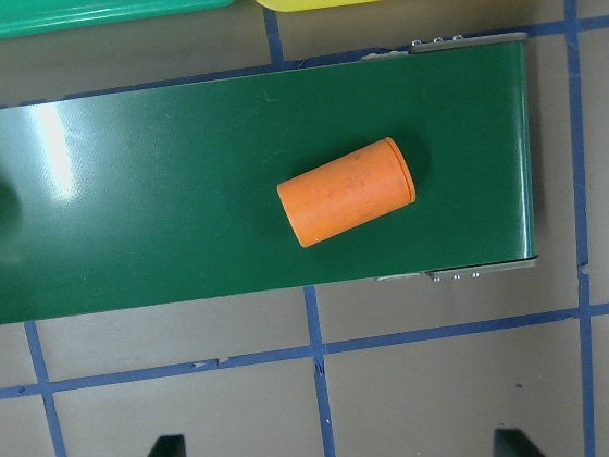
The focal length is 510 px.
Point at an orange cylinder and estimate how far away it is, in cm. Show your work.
Location: (365, 184)
Edges: (288, 217), (406, 166)
Size in the image = √((406 − 288)² + (217 − 166)²) = 129 px
Physical size ≈ 8.3 cm
Distance = focal length × physical size ÷ size in the image = 510 × 8.3 ÷ 129 = 32.8 cm
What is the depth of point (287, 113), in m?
0.35
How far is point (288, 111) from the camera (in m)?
0.35
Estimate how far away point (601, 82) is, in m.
0.41
